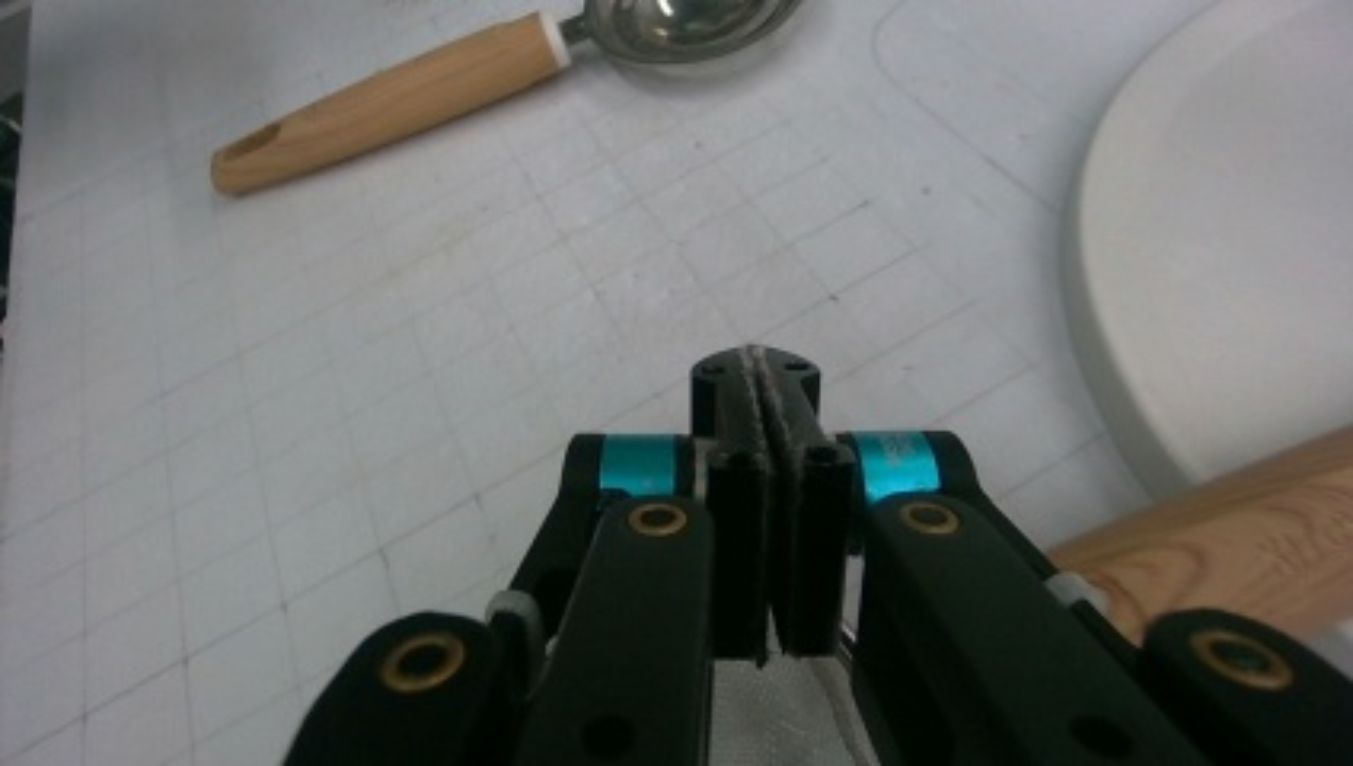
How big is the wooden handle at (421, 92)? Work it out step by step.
True size ≈ 12.1 cm
Endpoints: (212, 178), (560, 35)
Size in the image = sqrt((560 - 212)^2 + (178 - 35)^2) = 376 px
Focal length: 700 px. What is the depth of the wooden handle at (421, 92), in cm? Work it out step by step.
Distance from the camera = focal length * true size / size in the image = 700 * 12.1 / 376 = 22.5 cm
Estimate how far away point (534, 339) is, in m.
0.176
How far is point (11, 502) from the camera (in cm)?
18.4
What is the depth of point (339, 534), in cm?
15.9
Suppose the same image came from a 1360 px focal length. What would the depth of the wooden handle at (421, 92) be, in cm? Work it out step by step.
Distance from the camera = focal length * true size / size in the image = 1360 * 12.1 / 376 = 43.8 cm
